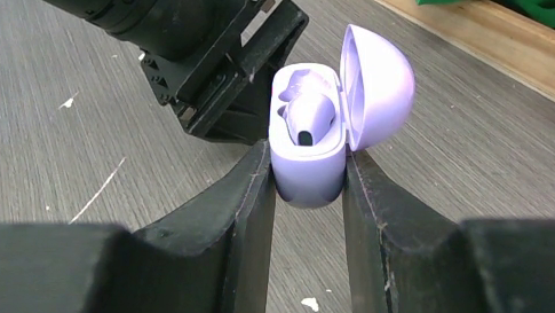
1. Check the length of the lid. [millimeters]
31
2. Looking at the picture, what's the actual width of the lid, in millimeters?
19
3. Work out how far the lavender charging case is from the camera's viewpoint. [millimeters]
118
